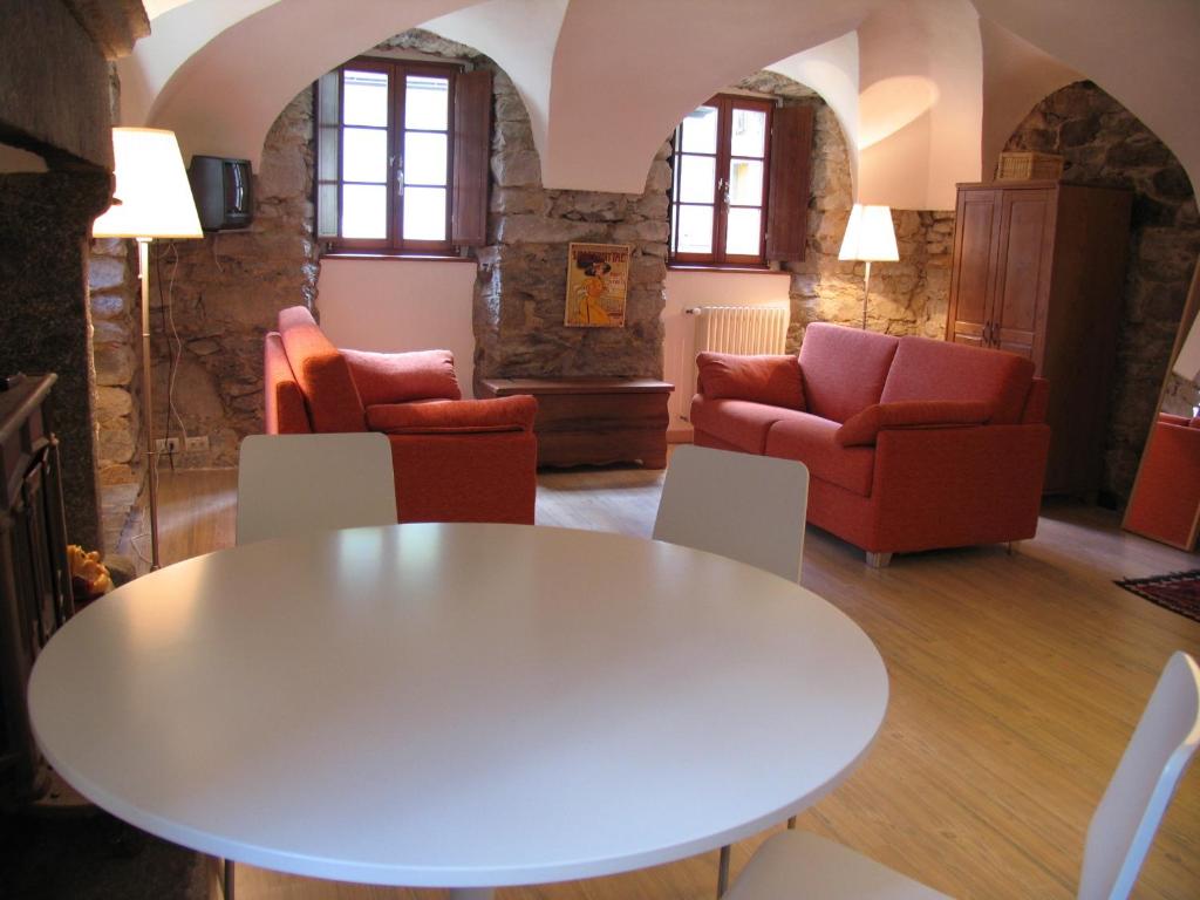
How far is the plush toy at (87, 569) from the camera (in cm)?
288.9
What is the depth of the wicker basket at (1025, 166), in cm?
625.0
